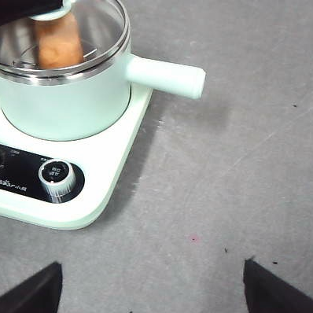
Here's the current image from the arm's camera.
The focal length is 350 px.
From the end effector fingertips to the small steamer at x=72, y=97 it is 259 millimetres.
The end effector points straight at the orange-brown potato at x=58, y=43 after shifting 93 millimetres to the left and 77 millimetres up.
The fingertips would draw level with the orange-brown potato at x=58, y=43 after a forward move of 274 millimetres.
